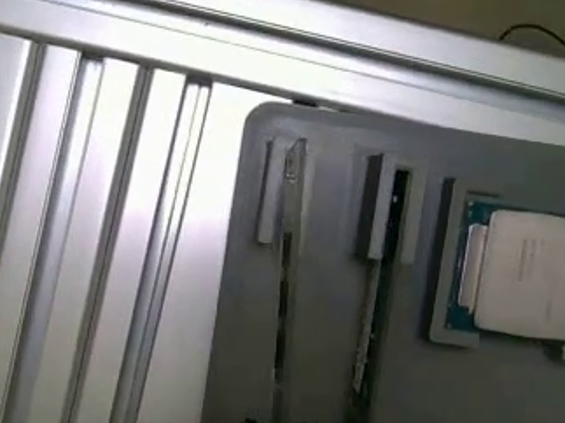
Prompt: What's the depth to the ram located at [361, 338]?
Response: 24.5 cm

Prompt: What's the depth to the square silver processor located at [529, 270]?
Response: 24.1 cm

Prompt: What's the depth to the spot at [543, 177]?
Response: 25.5 cm

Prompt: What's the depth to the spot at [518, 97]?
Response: 26.9 cm

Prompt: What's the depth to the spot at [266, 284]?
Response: 24.6 cm

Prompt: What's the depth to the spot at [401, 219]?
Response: 23.0 cm

